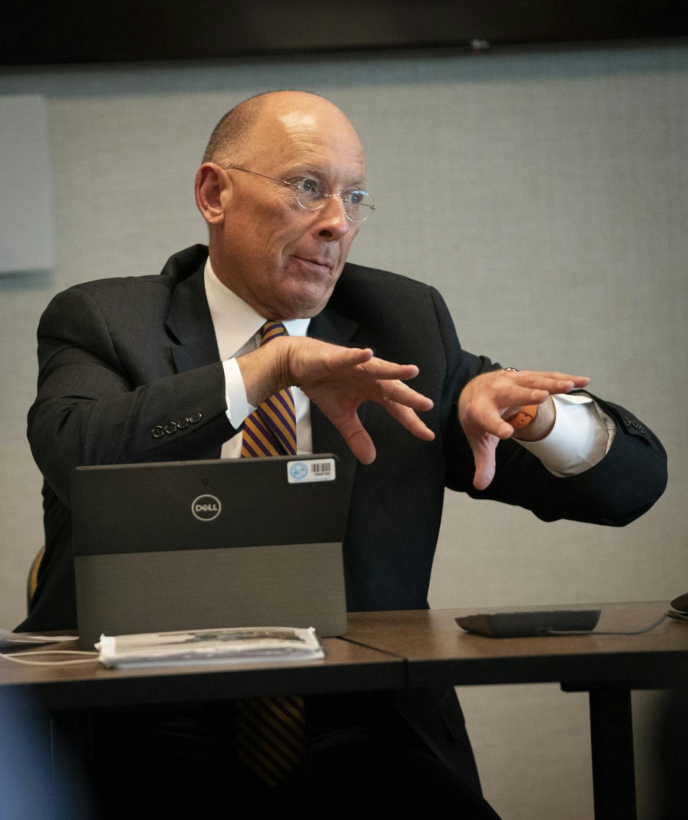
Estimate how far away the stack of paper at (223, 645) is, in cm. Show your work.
Edges: (98, 652), (318, 641)
Physical size ≈ 23.1 cm
Size in the image = √((318 − 98)² + (652 − 641)²) = 220 px
Focal length ≈ 3850 px
Distance = focal length × physical size / size in the image = 3850 × 23.1 / 220 = 404.2 cm
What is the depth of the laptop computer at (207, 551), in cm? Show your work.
Edges: (74, 551), (343, 551)
Physical size ≈ 29.3 cm
Size in the image = 343 − 74 = 269 px
Distance = focal length × physical size / size in the image = 3850 × 29.3 / 269 = 419.3 cm
